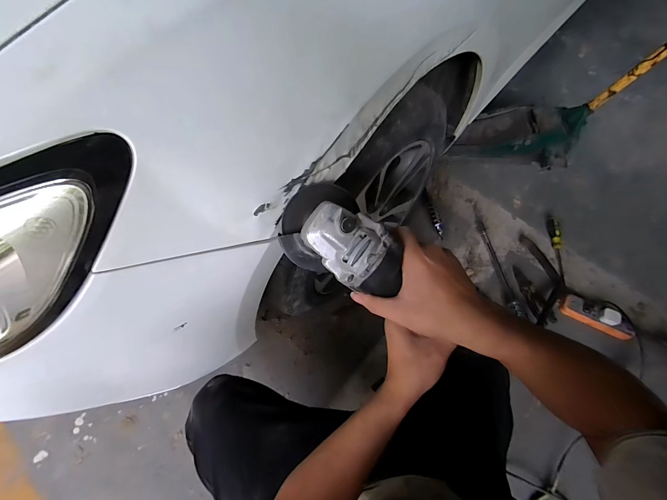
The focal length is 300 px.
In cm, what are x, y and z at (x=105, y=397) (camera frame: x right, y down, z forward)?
(-31.9, 20.7, 42.1)

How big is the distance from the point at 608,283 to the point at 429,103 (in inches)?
37.44

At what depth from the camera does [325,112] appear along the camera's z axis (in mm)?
320

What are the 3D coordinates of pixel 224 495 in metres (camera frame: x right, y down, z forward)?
(-0.172, 0.387, 0.472)

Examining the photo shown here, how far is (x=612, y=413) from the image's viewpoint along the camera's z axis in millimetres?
282

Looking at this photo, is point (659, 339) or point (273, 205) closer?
point (273, 205)

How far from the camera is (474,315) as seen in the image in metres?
0.28

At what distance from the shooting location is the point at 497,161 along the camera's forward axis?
1331 mm

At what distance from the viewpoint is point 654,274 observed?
114.1cm

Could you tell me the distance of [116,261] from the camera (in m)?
0.28

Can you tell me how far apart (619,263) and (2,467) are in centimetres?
188.8

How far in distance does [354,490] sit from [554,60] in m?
2.06

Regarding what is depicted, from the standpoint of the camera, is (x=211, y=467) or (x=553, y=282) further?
(x=553, y=282)

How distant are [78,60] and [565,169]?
63.24 inches

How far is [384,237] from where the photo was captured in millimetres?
290

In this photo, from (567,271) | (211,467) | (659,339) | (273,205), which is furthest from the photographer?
(567,271)

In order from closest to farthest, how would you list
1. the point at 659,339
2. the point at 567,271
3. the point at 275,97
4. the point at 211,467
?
the point at 275,97 → the point at 211,467 → the point at 659,339 → the point at 567,271

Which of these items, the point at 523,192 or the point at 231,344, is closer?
the point at 231,344

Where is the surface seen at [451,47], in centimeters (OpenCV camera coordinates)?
(16.2, -27.8, 41.1)

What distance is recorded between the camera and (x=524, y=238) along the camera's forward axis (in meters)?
1.10

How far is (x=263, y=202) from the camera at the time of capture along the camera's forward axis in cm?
33.2

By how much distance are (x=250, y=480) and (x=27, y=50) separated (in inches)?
22.35

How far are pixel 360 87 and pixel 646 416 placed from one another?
1.387ft
